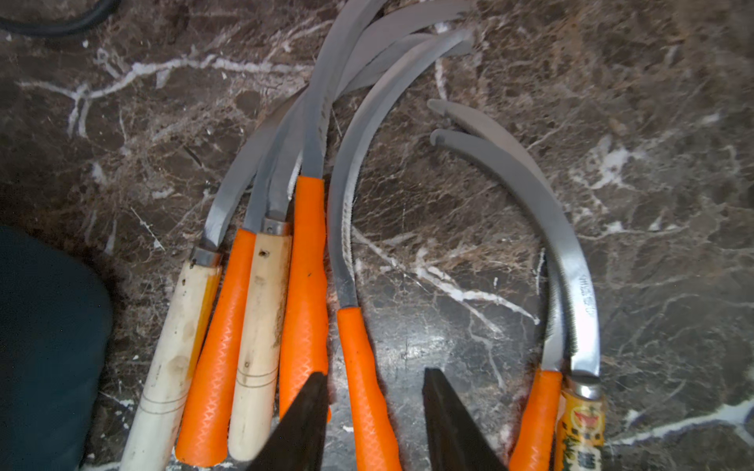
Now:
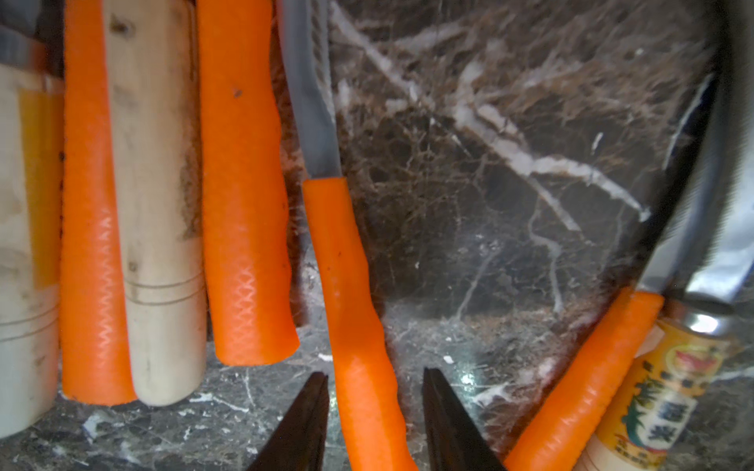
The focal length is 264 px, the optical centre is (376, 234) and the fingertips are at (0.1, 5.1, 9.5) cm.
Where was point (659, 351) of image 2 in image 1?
[567, 413]
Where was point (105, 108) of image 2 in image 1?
[246, 284]
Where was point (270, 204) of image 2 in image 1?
[320, 326]
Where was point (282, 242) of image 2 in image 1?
[324, 346]
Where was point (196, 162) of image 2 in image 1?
[284, 305]
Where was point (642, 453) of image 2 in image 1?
out of view
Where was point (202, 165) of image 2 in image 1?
[287, 307]
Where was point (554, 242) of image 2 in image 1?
[486, 339]
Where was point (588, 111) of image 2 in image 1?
[486, 267]
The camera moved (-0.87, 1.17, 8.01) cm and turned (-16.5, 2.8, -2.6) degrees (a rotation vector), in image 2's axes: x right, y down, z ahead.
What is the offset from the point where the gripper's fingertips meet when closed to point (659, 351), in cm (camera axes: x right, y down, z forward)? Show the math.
In image 1: (567, 413)
Lens distortion: small
Corrected for the turn = (567, 413) rotated by (16.5, -2.8, 2.6) degrees = (519, 321)
Shift in x = 519 - 659 = -140 px
Pixels from centre = 519 - 376 = 143 px
Depth = (focal length · move right - pixels from centre · move ahead) / shift = (264 · (-0.87) - 143 · 8.01) / (-140) = (-229.68 - 1145.43) / (-140) = -1375.11 / (-140) = 9.8 cm
Right of the camera ≈ 10.5 cm
Down from the camera ≈ 4.1 cm
From the fingertips = (right, down, depth) - fingertips = (10.5, 4.1, 9.8) - (0.1, 5.1, 9.5) = (10.4, -1.0, 0.3) cm
Between the fingers? no
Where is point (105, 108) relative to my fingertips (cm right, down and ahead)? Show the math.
In image 1: (246, 284)
Lens distortion: small
Corrected for the turn = (246, 284) rotated by (16.5, -2.8, 2.6) degrees = (230, 201)
Shift in x = 230 - 105 = 125 px
Pixels from centre = 230 - 376 = -146 px
Depth = (focal length · move right - pixels from centre · move ahead) / shift = (264 · (-0.87) - (-146) · 8.01) / 125 = (-229.68 - (-1169.46)) / 125 = 939.78 / 125 = 7.5 cm
Right of the camera ≈ -7.8 cm
Down from the camera ≈ -3.3 cm
From the fingertips = (right, down, depth) - fingertips = (-7.8, -3.3, 7.5) - (0.1, 5.1, 9.5) = (-7.9, -8.4, -2.0) cm
Between the fingers? no
